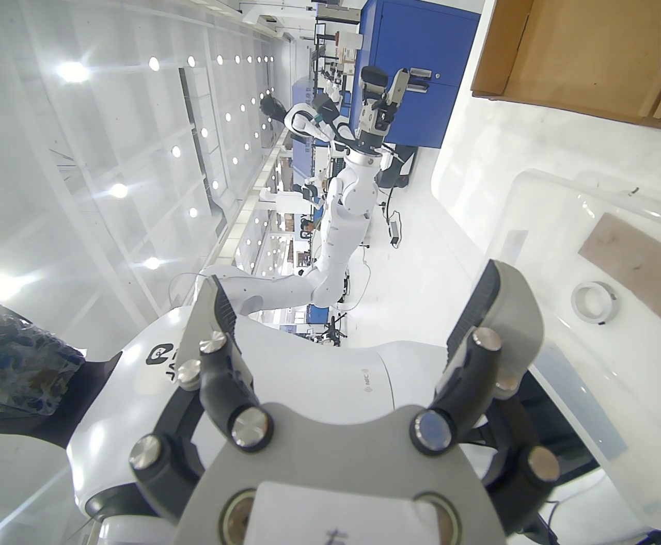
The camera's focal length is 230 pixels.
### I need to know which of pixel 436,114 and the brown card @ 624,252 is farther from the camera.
pixel 436,114

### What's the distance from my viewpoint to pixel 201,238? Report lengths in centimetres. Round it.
442 centimetres

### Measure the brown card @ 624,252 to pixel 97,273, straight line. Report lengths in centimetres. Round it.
411 centimetres

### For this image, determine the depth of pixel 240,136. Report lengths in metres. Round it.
5.32 metres

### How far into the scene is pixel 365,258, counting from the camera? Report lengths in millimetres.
3799 millimetres

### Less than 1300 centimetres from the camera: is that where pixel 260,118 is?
yes

